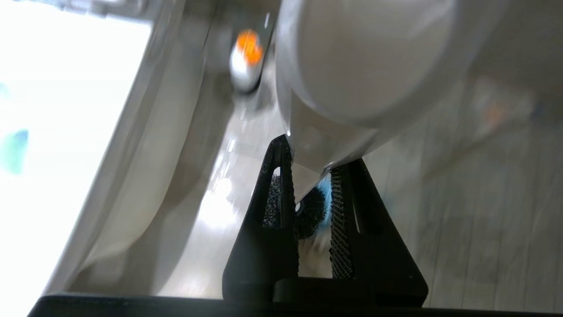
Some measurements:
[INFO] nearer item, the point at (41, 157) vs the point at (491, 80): the point at (41, 157)
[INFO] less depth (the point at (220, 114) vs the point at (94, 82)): the point at (94, 82)
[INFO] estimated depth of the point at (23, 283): 26 cm
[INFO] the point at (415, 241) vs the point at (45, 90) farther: the point at (415, 241)
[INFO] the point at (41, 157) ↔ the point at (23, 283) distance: 12 cm
